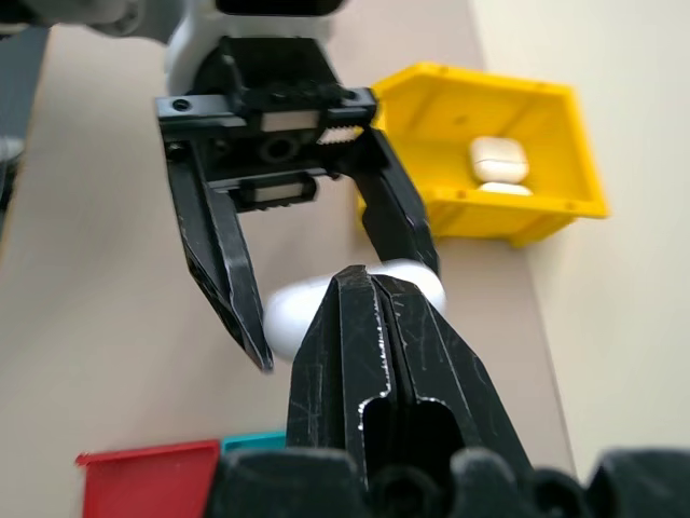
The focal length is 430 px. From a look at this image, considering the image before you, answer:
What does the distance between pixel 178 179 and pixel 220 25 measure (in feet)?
0.17

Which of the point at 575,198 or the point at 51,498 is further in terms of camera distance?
the point at 575,198

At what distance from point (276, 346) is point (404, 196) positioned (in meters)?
0.07

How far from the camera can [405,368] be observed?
63 mm

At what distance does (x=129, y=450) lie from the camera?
243mm

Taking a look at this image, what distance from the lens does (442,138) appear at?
0.38m

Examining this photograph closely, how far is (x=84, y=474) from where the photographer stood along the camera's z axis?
0.23 metres

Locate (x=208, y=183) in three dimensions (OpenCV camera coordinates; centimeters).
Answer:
(-4.3, -2.4, 13.7)

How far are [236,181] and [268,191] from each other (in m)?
0.01

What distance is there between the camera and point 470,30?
457mm

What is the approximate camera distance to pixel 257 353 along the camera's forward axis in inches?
4.77

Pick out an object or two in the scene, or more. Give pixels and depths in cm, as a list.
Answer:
- bin (431, 135): 37.3 cm

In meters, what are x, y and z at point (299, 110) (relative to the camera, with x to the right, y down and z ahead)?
(-0.014, -0.048, 0.137)

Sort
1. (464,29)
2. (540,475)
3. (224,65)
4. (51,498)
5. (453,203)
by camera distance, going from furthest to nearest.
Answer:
(464,29)
(453,203)
(51,498)
(224,65)
(540,475)

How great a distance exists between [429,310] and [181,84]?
12.8cm

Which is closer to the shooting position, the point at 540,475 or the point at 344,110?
the point at 540,475

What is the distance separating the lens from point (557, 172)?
36.2 centimetres

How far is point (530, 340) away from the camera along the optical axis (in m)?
0.35
